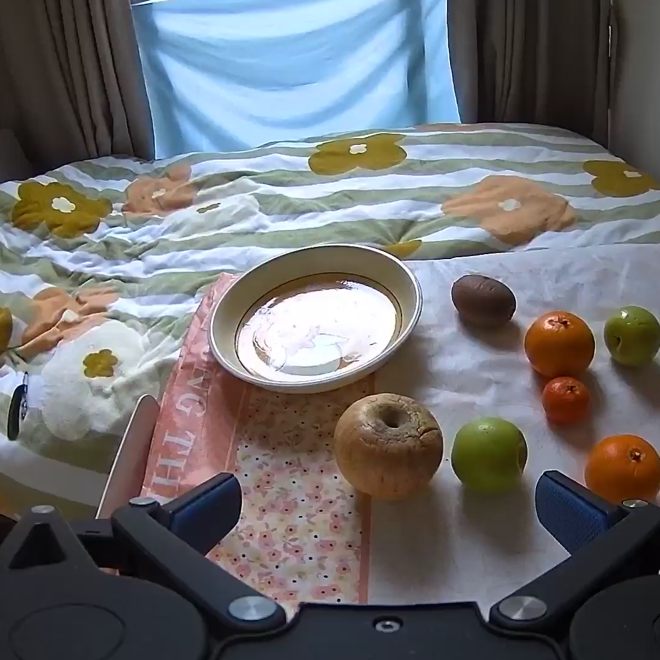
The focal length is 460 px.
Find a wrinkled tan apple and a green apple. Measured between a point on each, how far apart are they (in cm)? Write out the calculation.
Wrinkled tan apple: at (388, 440), depth: about 27.7 cm
Green apple: at (490, 446), depth: about 28.6 cm
Difference across the image: about 6.6 cm
Depth difference = 28.6 - 27.7 = 0.9 cm
Distance = sqrt(difference across the image^2 + depth difference^2) = sqrt(6.6^2 + 0.9^2) = 6.7 cm
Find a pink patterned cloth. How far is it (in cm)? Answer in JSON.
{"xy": [299, 537], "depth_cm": 29.8}
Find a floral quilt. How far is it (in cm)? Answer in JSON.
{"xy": [78, 274], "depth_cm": 89.6}
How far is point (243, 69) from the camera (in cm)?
129.2
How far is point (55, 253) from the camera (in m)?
0.899
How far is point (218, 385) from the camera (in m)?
0.397
